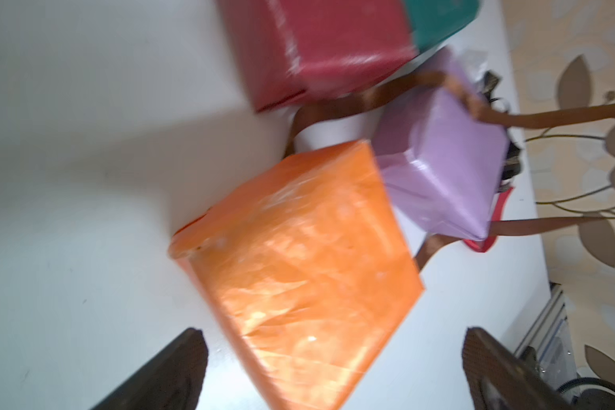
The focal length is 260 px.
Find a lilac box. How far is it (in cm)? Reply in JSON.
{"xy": [440, 153], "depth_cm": 24.1}
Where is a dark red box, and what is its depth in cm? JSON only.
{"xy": [313, 11], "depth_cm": 17.5}
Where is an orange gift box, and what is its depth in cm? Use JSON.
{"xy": [295, 258], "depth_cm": 15.3}
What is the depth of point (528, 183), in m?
0.547
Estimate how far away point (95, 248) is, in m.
0.162
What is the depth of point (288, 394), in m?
0.144
